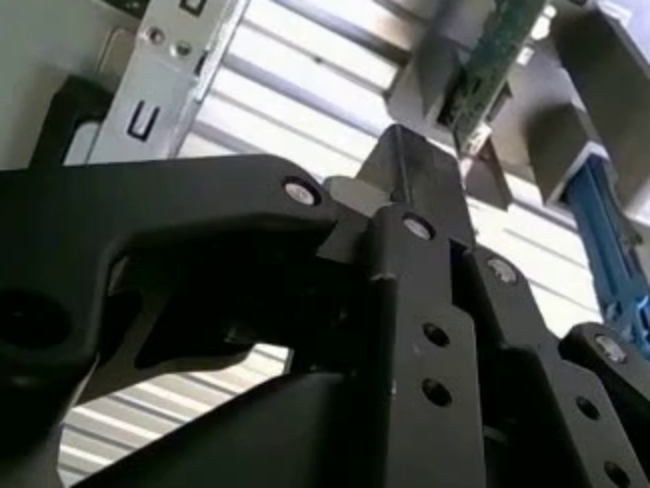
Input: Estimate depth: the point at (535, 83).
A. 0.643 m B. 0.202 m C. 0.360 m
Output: C. 0.360 m
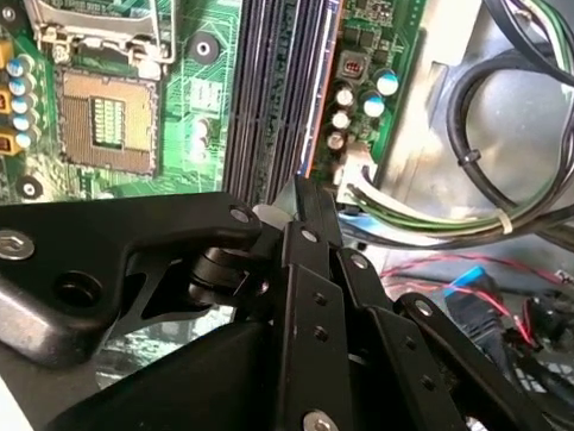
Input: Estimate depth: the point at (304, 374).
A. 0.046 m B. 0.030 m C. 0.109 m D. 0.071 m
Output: D. 0.071 m
